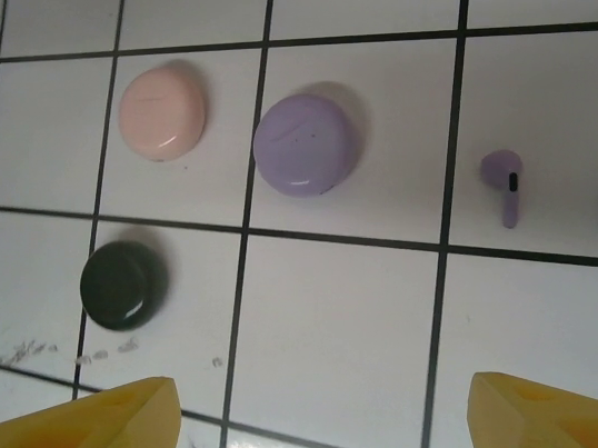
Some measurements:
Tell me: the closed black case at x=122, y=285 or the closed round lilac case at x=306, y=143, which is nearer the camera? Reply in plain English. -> It looks like the closed round lilac case is nearer.
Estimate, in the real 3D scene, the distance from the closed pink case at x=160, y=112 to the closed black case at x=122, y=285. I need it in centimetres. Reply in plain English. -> Estimated: 9cm.
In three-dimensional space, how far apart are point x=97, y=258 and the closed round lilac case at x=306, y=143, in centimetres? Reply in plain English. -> That's roughly 13cm.
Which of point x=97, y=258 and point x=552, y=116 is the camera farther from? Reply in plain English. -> Point x=97, y=258 is the farther one.
